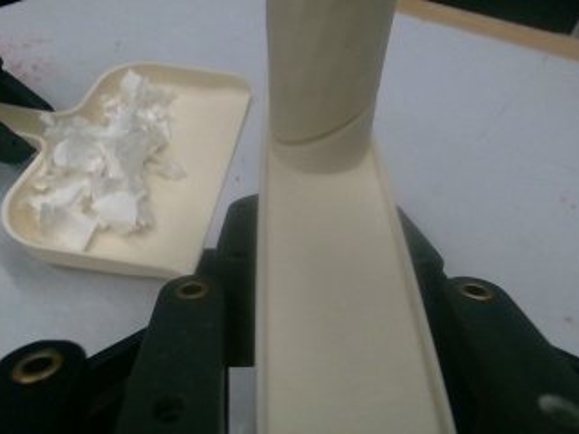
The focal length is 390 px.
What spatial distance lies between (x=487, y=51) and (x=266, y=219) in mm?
358

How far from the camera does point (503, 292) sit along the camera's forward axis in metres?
0.073

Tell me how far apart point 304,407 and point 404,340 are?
0.021 meters

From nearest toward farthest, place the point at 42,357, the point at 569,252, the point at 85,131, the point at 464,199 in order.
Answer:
the point at 42,357 < the point at 569,252 < the point at 464,199 < the point at 85,131

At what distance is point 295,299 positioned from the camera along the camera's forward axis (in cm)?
7.4

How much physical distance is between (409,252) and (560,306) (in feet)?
0.487

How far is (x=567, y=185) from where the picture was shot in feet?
0.794

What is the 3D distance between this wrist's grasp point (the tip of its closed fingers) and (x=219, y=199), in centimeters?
13.1

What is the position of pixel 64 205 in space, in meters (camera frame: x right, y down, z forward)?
(-0.125, -0.007, 0.214)

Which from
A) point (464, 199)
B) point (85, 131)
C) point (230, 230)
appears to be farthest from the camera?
point (85, 131)

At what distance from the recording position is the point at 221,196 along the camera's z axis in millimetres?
235

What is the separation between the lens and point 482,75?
329 mm

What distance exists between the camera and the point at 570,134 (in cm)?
27.5

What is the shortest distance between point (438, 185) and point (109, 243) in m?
0.194

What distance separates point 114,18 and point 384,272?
445 mm

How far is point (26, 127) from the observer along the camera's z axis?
248mm

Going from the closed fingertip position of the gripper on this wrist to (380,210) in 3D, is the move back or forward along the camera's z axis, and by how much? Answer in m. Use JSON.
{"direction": "back", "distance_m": 0.021}

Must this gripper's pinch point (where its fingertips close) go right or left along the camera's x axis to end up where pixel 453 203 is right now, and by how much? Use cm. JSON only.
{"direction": "right", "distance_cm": 8.9}

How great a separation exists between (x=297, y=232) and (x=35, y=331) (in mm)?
157

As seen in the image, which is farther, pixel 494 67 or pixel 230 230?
pixel 494 67

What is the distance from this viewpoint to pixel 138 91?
0.989ft

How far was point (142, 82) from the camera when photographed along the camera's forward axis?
0.309m

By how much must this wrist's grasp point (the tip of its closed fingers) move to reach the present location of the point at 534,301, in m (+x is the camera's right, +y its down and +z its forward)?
(0.111, 0.034, 0.077)

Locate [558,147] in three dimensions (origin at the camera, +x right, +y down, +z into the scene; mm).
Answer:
(180, -47, 266)

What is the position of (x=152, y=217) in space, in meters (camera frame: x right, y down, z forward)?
(-0.078, 0.001, 0.224)

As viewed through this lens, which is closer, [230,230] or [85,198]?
[230,230]

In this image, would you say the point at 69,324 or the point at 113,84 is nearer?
the point at 69,324
